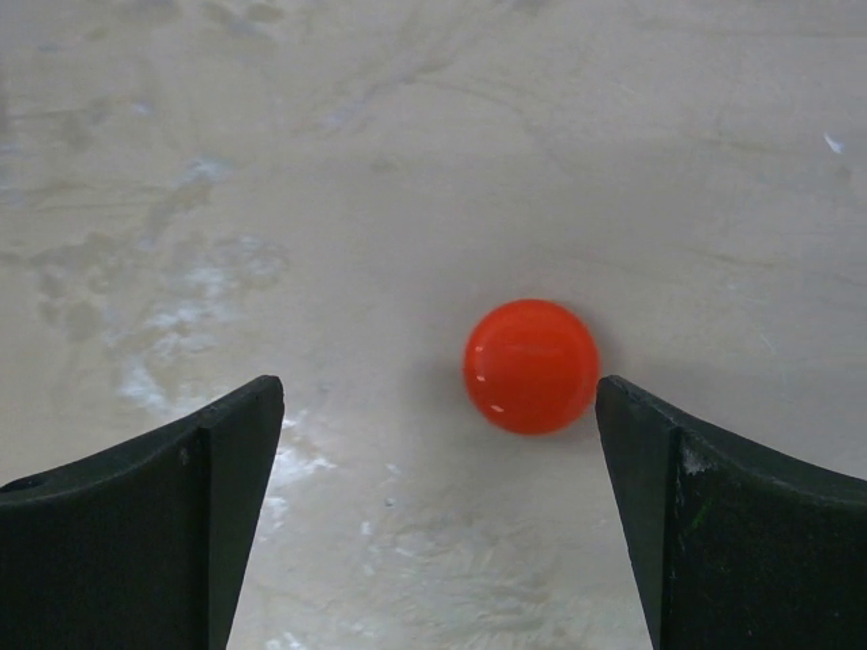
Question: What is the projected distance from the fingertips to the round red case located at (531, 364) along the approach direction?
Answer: 1.0 inches.

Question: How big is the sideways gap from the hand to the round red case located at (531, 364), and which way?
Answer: Right: 1.3 inches.

